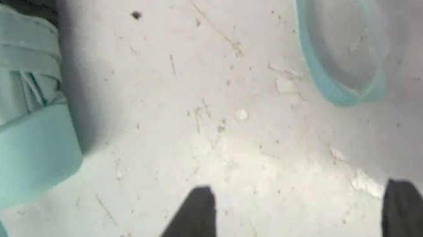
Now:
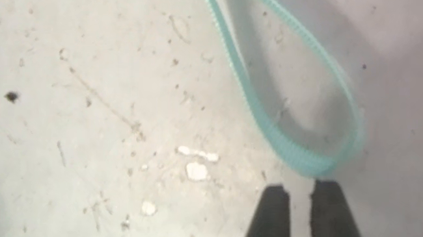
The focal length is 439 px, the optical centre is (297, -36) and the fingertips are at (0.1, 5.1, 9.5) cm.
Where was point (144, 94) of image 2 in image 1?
[245, 17]
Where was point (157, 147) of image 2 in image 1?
[252, 63]
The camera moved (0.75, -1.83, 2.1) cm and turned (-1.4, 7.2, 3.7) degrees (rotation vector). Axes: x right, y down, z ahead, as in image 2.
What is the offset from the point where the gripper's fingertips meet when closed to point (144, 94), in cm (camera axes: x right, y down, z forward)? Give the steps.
In image 1: (245, 17)
Lens distortion: small
With the camera's turn undone = (245, 17) rotated by (1.4, -7.2, -3.7) degrees = (191, 12)
Shift in y = 12 - 94 = -82 px
Pixels from centre = 12 - (-36) = 48 px
Depth = (focal length × move down - pixels from centre × move ahead) / shift = (439 × (-1.83) - 48 × 2.1) / (-82) = (-803.37 - 100.8) / (-82) = -904.17 / (-82) = 11.0 cm
Right of the camera ≈ -3.8 cm
Down from the camera ≈ 3.1 cm
From the fingertips = (right, down, depth) - fingertips = (-3.8, 3.1, 11.0) - (0.1, 5.1, 9.5) = (-3.9, -2.0, 1.5) cm
Would the fingertips close on that exact spot? no
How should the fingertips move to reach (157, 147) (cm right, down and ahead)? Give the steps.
In image 1: (252, 63)
Lens distortion: small
With the camera's turn undone = (252, 63) rotated by (1.4, -7.2, -3.7) degrees = (202, 58)
Shift in y = 58 - 147 = -89 px
Pixels from centre = 58 - (-36) = 94 px
Depth = (focal length × move down - pixels from centre × move ahead) / shift = (439 × (-1.83) - 94 × 2.1) / (-89) = (-803.37 - 197.4) / (-89) = -1000.77 / (-89) = 11.2 cm
Right of the camera ≈ -3.6 cm
Down from the camera ≈ 4.4 cm
From the fingertips = (right, down, depth) - fingertips = (-3.6, 4.4, 11.2) - (0.1, 5.1, 9.5) = (-3.7, -0.7, 1.7) cm
Would the fingertips close on that exact spot? no
